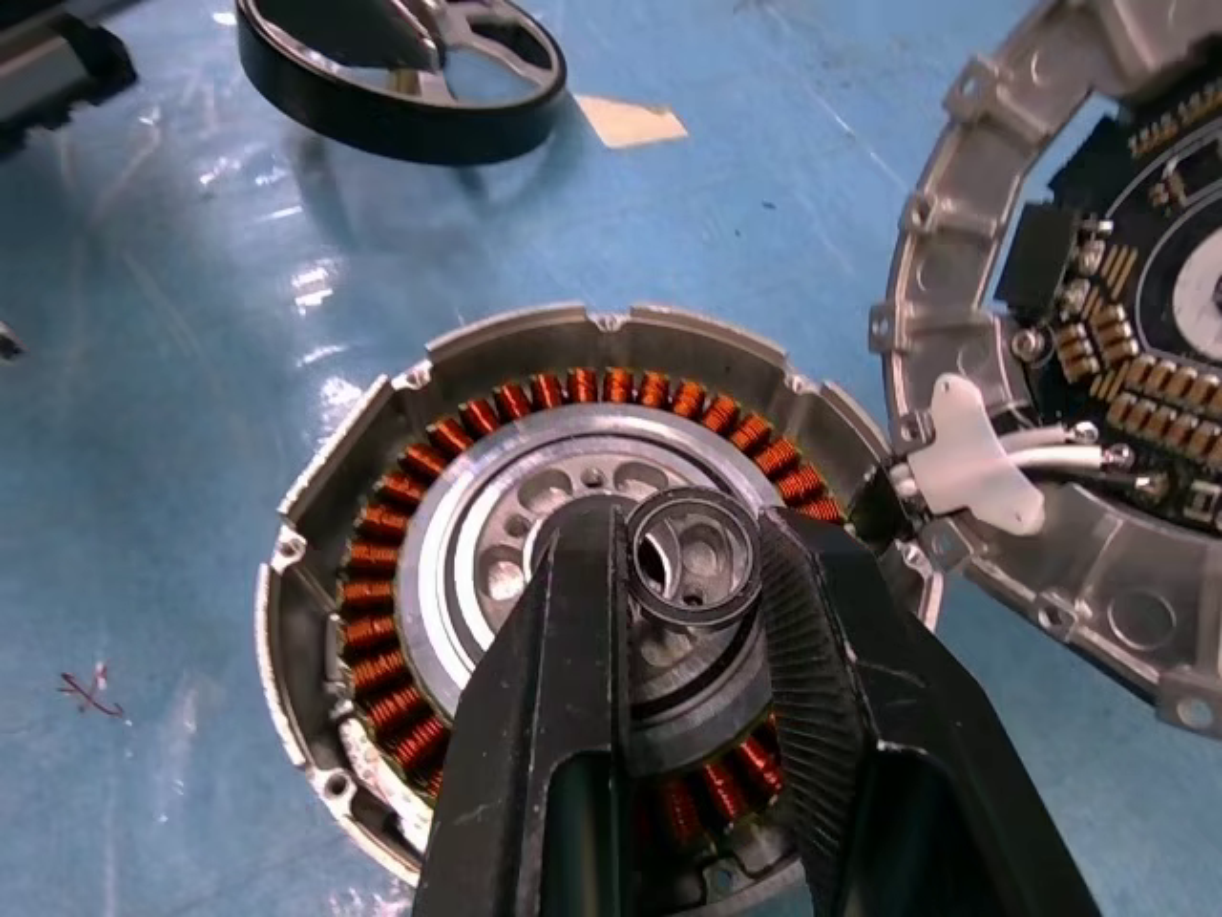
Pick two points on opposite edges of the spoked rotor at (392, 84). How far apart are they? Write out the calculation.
Real size ≈ 7.8 cm
Edge pixels: (252, 84), (564, 84)
Apparent size = 564 - 252 = 312 px
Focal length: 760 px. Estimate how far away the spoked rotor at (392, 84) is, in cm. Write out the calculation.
Depth = focal length × real size / apparent size = 760 × 7.8 / 312 = 19.0 cm
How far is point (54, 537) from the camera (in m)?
0.144
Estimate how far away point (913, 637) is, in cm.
7.2
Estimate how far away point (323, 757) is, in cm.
10.6
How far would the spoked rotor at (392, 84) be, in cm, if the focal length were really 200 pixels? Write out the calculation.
Depth = focal length × real size / apparent size = 200 × 7.8 / 312 = 5.0 cm
